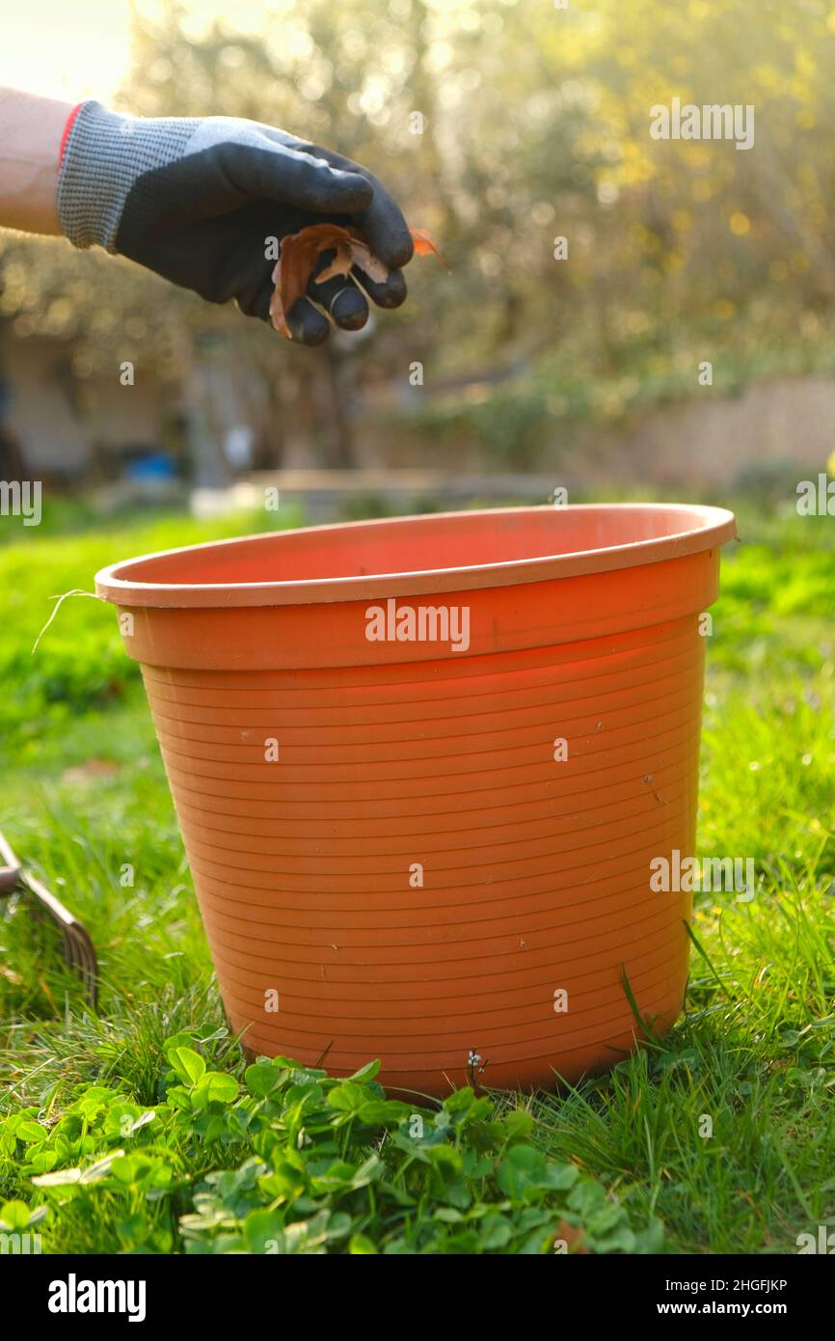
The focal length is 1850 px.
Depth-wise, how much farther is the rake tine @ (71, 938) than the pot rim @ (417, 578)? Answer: ~0.279 metres
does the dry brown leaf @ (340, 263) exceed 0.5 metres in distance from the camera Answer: yes
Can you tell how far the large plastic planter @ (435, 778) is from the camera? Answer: ~0.964 metres
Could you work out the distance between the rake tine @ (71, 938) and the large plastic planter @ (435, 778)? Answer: ~0.355 metres
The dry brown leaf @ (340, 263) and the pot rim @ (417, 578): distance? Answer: ~0.242 metres
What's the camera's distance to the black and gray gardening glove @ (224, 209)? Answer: ~1.053 metres
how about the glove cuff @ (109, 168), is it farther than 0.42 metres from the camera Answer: yes
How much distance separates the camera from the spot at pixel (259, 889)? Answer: ~1.014 metres
